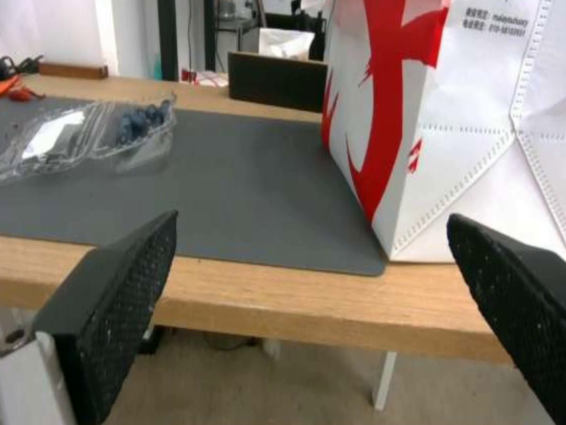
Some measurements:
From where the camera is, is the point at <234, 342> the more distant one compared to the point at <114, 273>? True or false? True.
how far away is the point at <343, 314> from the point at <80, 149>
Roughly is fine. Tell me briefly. That's roughly 349 millimeters.
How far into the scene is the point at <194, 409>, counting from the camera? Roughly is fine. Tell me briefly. Looks like 1025 millimeters.
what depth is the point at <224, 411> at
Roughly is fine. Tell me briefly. Around 1029 millimeters.
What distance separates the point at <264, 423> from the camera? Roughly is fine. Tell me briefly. Estimated at 1016 millimeters.
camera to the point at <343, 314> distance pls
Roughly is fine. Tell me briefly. 244 millimeters or so.
